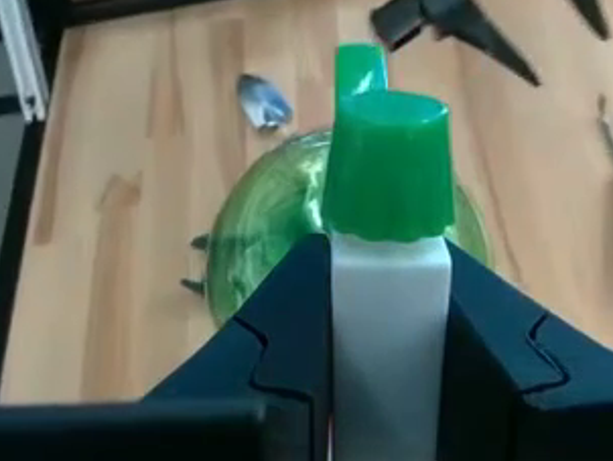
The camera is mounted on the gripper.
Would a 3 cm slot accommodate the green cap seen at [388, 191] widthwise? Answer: yep
